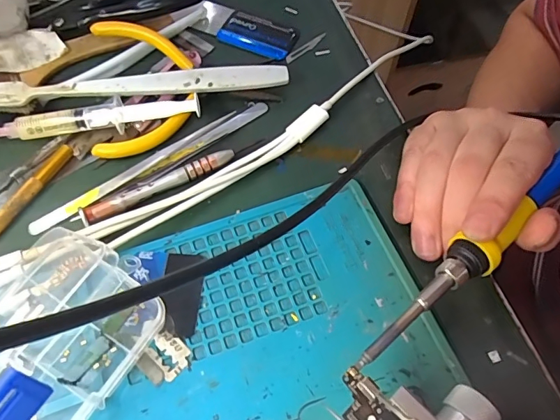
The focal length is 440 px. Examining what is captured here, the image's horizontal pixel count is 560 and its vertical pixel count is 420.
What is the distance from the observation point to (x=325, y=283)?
0.231 meters

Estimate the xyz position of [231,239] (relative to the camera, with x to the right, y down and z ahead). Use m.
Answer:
(-0.027, 0.017, 0.243)

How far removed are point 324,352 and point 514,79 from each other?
30.3cm

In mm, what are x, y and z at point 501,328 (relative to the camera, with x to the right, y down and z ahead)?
(111, 60, 223)

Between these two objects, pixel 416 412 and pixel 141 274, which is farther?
pixel 141 274

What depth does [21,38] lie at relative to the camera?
0.980ft

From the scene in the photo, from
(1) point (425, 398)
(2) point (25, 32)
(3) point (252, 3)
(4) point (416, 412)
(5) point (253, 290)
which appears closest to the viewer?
(4) point (416, 412)

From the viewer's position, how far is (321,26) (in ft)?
1.065

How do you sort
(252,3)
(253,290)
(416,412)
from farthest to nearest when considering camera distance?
(252,3) → (253,290) → (416,412)

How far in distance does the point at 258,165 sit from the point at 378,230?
7.9cm

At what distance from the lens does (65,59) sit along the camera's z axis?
30.0cm

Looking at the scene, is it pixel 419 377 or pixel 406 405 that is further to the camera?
pixel 419 377

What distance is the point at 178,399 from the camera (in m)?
0.202

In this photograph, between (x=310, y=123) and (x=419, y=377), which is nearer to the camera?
(x=419, y=377)

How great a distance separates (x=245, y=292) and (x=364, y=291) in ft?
0.202

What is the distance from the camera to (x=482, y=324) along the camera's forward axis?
8.82 inches

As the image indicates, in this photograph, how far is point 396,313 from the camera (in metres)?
0.223

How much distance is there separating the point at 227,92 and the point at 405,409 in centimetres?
20.8

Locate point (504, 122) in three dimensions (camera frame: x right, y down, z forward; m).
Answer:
(0.123, -0.048, 0.244)

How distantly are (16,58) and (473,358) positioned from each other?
337 mm

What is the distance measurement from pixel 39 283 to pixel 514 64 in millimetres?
399

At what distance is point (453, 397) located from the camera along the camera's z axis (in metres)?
0.189

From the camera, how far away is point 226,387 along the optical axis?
20.5 centimetres
